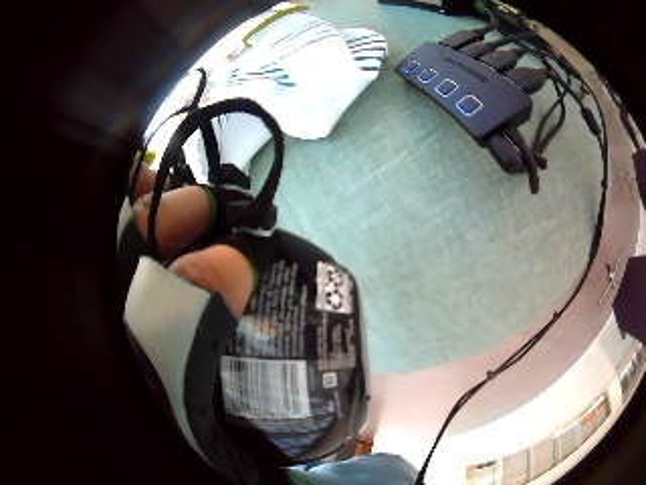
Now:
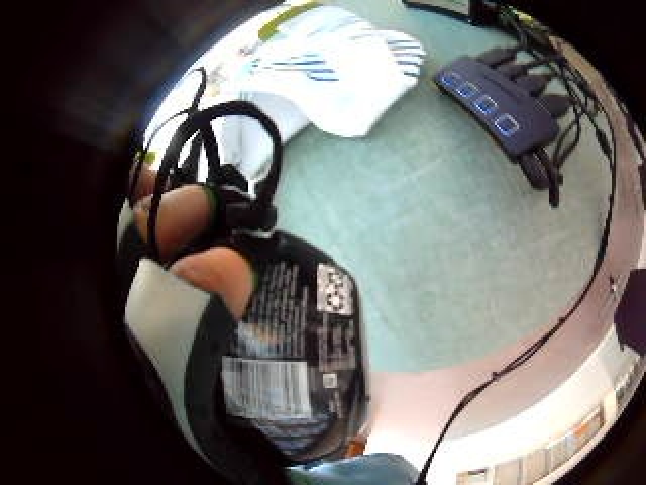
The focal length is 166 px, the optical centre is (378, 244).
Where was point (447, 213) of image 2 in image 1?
[416, 208]
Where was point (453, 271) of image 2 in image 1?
[428, 269]
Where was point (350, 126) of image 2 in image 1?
[315, 127]
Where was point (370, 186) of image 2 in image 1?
[337, 187]
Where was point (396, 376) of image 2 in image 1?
[386, 377]
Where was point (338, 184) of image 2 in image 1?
[308, 187]
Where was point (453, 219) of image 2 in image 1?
[423, 214]
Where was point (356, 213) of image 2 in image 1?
[326, 214]
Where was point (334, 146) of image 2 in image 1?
[301, 149]
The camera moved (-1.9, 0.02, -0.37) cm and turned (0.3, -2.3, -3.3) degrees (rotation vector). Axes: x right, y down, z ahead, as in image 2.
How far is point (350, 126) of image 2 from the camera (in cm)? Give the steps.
In image 1: (315, 127)
Lens distortion: too large to triangulate
Depth ≈ 10.5 cm
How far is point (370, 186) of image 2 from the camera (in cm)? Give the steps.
In image 1: (337, 187)
Lens distortion: small
With the camera's turn undone = (337, 187) rotated by (-0.3, 2.3, 3.3) degrees = (347, 186)
Disparity in x = 347 − 370 = -23 px
Pixels from centre = 347 − 378 = -31 px
Depth = (focal length × move right − pixels from centre × move ahead) / disparity = (166 × (-1.9) − (-31) × (-0.37)) / (-23) = (-315.4 − 11.47) / (-23) = -326.87 / (-23) = 14.2 cm
